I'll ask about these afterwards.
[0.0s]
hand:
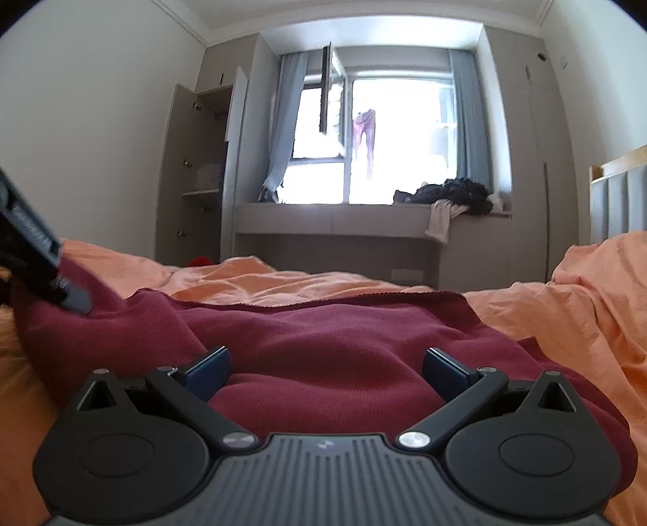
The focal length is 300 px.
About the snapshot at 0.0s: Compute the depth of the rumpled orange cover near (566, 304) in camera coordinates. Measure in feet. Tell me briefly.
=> Depth: 1 ft.
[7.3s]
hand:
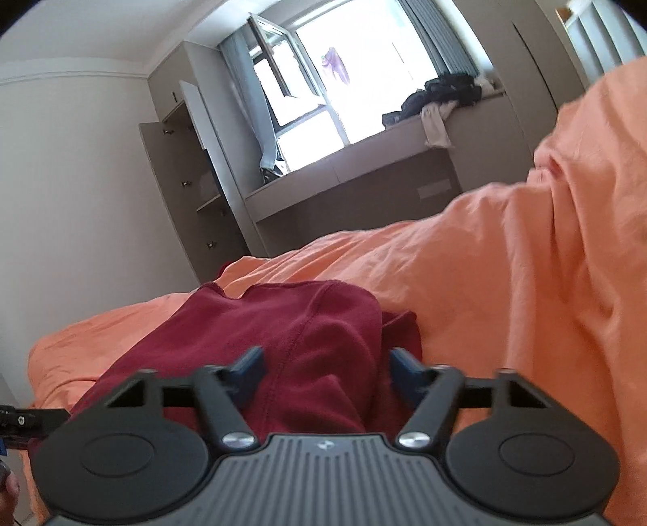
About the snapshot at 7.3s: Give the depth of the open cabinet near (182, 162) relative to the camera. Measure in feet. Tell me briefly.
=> 7 ft, roughly.
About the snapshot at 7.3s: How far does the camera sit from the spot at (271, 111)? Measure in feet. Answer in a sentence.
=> That's 7 ft.
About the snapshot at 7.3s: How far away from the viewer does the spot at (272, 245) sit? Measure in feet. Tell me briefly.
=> Around 7 ft.
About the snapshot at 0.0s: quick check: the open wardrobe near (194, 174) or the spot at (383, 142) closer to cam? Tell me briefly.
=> The open wardrobe near (194, 174), by the look of it.
